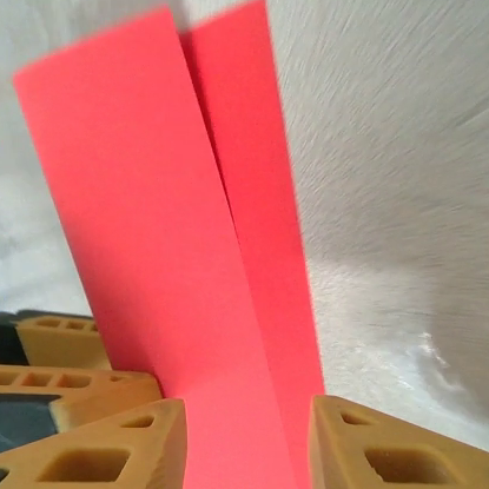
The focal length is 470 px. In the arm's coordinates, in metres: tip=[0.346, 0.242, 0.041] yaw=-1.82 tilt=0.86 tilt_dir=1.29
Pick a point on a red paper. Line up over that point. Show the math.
Red paper: pixel (111, 106)
Spot straight below the gripper: (348, 353)
Offset right in the picture ~ -0.074 m
Offset up in the picture ~ 0.052 m
Picture right, in the arm's axes = (cos(yaw), sin(yaw)) = (cos(-1.82), sin(-1.82)) = (-0.247, -0.969)
Picture up, in the arm's axes = (-sin(yaw), cos(yaw)) = (0.969, -0.247)
Move = offset right * picture right + offset up * picture up = -0.074 * (-0.247, -0.969) + 0.052 * (0.969, -0.247) = (0.069, 0.059) m
New position = tip + move = (0.346, 0.242) + (0.069, 0.059) = (0.415, 0.301) m
Length of the move = sqrt(0.069**2 + 0.059**2) = 0.091 m
Lined up before the move (within 0.02 m)? 0.091 >= 0.02, so no
